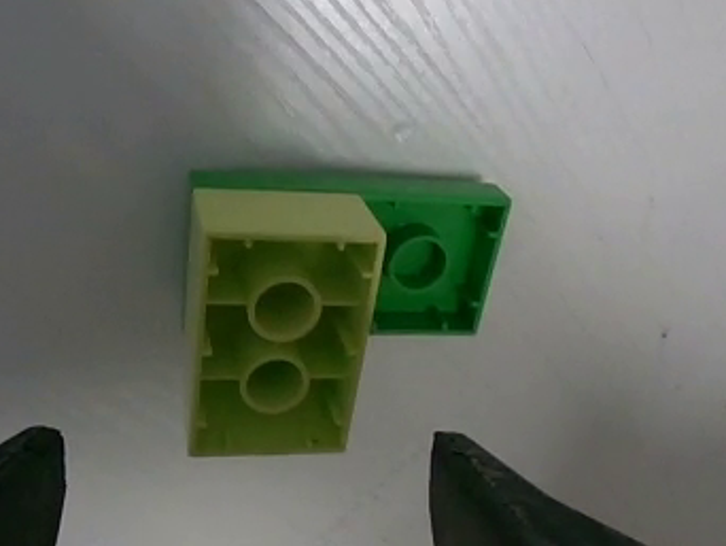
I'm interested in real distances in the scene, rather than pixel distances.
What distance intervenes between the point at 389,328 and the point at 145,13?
3.12 inches

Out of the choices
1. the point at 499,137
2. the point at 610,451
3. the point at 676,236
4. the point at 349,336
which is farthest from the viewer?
the point at 610,451

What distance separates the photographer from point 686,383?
0.742 feet

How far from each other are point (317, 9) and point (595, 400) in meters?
0.124

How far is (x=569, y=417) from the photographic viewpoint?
0.221 meters

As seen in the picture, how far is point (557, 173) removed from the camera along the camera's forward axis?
18.6 cm

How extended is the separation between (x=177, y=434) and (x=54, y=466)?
55mm

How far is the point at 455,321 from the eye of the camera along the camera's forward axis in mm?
187

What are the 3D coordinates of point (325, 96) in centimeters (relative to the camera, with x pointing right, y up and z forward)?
(-0.7, 3.4, 16.4)

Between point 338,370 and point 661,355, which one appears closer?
point 338,370

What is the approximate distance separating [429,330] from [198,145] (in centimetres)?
6.3

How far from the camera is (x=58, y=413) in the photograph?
0.180m

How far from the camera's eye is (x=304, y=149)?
0.168 meters

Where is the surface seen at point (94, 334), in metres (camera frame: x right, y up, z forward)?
(-0.057, -0.013, 0.173)

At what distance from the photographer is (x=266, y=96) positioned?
161 millimetres

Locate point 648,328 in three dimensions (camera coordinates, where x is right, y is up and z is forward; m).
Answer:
(0.070, -0.014, 0.214)

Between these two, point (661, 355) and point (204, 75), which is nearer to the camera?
point (204, 75)

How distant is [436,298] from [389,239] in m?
0.020

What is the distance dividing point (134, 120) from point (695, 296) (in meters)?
0.140

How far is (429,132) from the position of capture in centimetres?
17.3

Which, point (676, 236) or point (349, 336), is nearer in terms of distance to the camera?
point (349, 336)

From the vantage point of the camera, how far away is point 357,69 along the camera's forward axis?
16.3 cm

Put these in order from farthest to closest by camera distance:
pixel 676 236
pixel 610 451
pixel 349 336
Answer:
pixel 610 451 > pixel 676 236 > pixel 349 336
